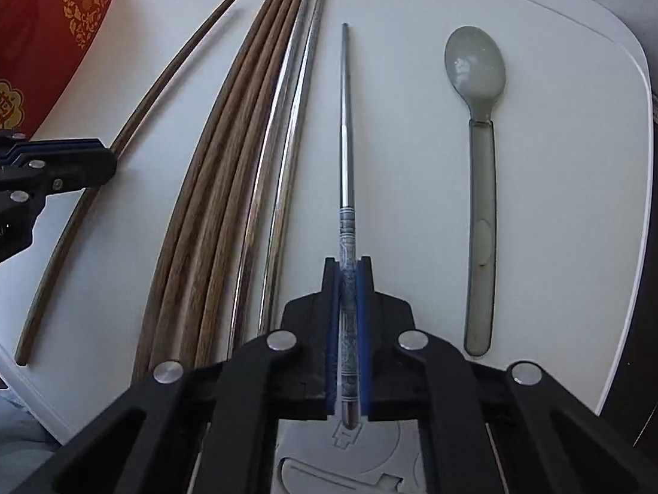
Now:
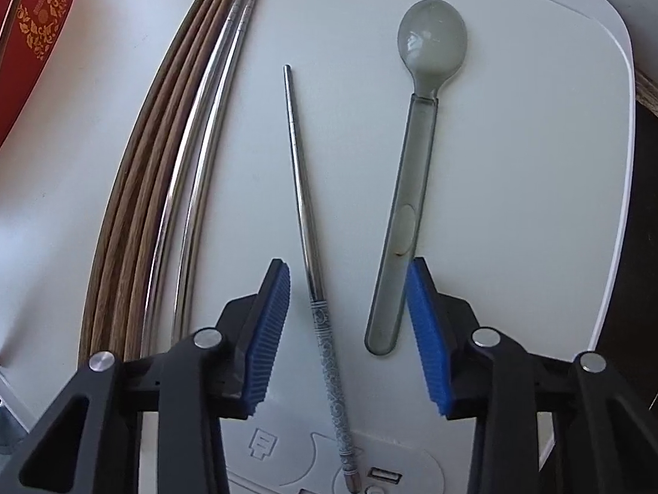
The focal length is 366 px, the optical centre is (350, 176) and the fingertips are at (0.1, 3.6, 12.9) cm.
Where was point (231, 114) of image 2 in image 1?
[310, 111]
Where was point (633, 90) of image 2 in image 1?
[651, 110]
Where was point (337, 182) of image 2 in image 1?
[405, 193]
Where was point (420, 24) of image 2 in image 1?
[465, 50]
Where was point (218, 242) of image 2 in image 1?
[304, 237]
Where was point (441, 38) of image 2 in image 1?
[485, 65]
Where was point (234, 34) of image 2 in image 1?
[306, 36]
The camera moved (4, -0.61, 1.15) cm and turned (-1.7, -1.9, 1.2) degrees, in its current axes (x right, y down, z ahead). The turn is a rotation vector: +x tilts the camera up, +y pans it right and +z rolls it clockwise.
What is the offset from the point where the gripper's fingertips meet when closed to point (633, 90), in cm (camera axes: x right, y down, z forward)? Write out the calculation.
In image 1: (651, 110)
Lens distortion: too large to triangulate
Estimated depth: about 14.8 cm
Right of the camera: about 15.1 cm
Down from the camera: about -4.5 cm
From the fingertips = (right, down, depth) - fingertips = (15.1, -4.5, 14.8) - (0.1, 3.6, 12.9) = (15.0, -8.1, 1.9) cm
Between the fingers? no
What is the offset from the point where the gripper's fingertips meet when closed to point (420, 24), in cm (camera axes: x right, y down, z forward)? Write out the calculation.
In image 1: (465, 50)
Lens distortion: too large to triangulate
Estimated depth: about 15.5 cm
Right of the camera: about 3.2 cm
Down from the camera: about -6.9 cm
From the fingertips = (right, down, depth) - fingertips = (3.2, -6.9, 15.5) - (0.1, 3.6, 12.9) = (3.1, -10.5, 2.6) cm
Between the fingers? no
